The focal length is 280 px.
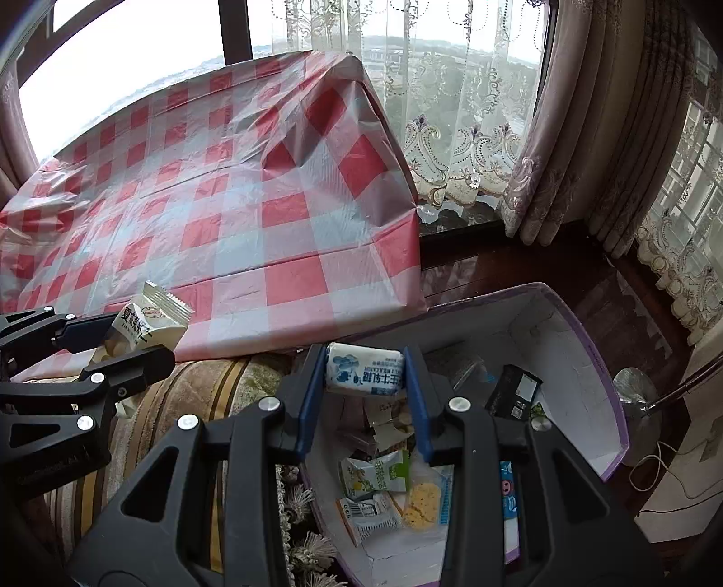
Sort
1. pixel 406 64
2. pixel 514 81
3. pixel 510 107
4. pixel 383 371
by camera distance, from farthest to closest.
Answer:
1. pixel 510 107
2. pixel 514 81
3. pixel 406 64
4. pixel 383 371

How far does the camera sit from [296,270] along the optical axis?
0.261m

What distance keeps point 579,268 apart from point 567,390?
4.098ft

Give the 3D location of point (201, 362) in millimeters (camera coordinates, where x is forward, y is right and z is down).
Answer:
(193, -135, 67)

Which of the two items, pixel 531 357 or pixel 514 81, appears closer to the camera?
pixel 531 357

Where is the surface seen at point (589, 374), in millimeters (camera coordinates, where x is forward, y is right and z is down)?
(235, 262, 109)

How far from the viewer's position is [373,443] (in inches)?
10.40

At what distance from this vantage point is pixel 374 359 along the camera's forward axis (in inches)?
4.61

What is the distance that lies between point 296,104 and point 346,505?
510 millimetres

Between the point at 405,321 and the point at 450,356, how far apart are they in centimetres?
10.1

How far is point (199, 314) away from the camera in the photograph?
0.749ft

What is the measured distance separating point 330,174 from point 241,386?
0.261 m

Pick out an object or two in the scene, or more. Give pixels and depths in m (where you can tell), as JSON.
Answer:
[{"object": "white cable", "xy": [664, 470]}, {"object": "white box", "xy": [574, 361], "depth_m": 0.258}, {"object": "small white-and-blue milk candy packet", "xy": [363, 375], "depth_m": 0.114}, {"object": "striped cushion", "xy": [217, 388], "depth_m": 0.170}, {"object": "dark wooden sill", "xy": [475, 252], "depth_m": 1.160}]

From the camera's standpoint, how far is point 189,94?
0.433 m

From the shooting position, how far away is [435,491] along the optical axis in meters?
0.237

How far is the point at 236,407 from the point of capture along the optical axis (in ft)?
0.540

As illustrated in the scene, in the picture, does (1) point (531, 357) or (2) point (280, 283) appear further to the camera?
(1) point (531, 357)

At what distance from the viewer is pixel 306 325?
223 mm
